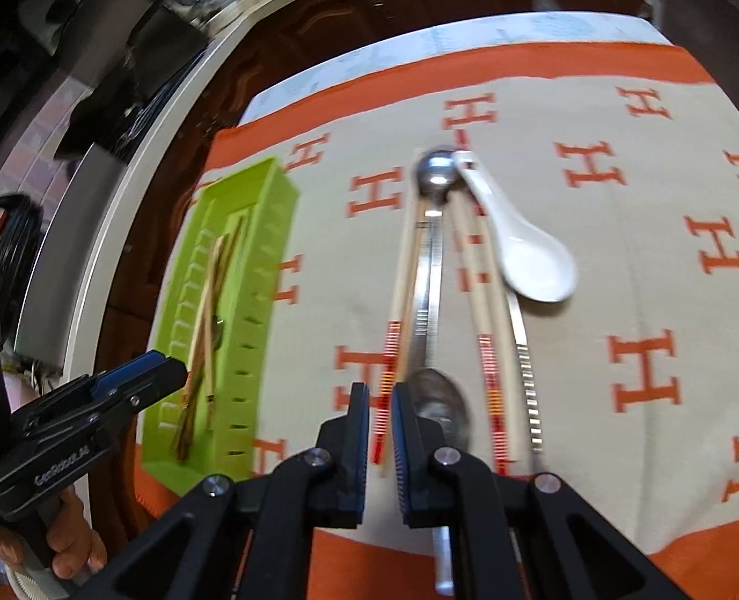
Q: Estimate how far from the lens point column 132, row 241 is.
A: 40.8 cm or so.
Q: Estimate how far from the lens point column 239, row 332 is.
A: 22.7 cm or so.
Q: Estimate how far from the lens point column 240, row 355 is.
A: 22.7 cm or so.
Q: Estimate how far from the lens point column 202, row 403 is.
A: 27.0 cm or so.
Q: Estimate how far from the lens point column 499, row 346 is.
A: 17.4 cm or so.
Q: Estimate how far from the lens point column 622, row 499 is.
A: 11.3 cm or so.
